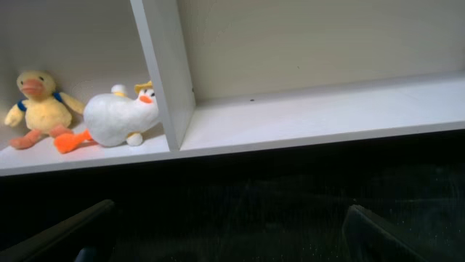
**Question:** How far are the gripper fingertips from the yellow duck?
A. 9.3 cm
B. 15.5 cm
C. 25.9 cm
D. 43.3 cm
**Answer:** D

